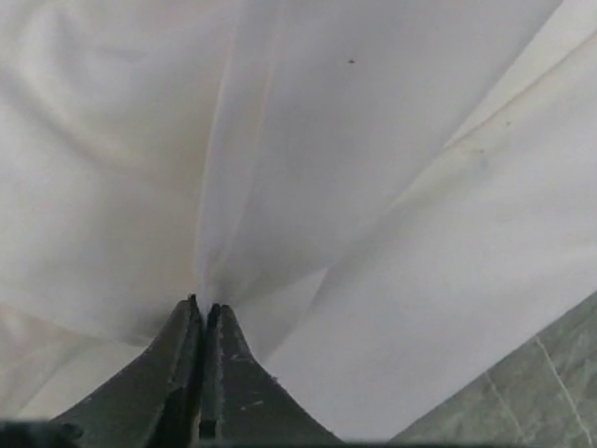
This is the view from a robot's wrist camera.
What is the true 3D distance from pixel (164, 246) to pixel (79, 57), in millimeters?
approx 53 millimeters
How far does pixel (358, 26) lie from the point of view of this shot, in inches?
The camera is 6.8 inches from pixel (358, 26).
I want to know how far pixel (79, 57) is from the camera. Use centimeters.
I'd say 15.1 centimeters.
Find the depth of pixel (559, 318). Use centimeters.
Around 23.0 centimeters.
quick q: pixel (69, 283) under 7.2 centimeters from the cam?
No
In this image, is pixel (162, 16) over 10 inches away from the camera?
No
